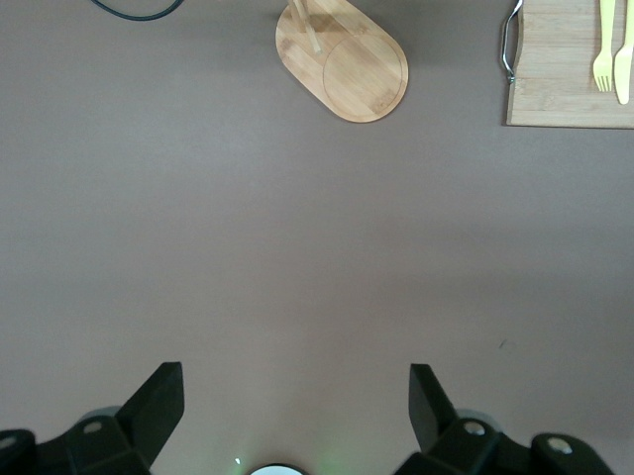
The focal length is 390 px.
The depth of the point at (570, 37) is 22 inches.
The nearer to the camera, of the point at (451, 428) and the point at (498, 106), is the point at (451, 428).
The segment joining the point at (434, 127) and the point at (336, 185) has a length of 7 inches.
Looking through the camera, the point at (434, 127) is about 23 inches away.
In camera coordinates, the point at (472, 331) has a depth of 26 inches.
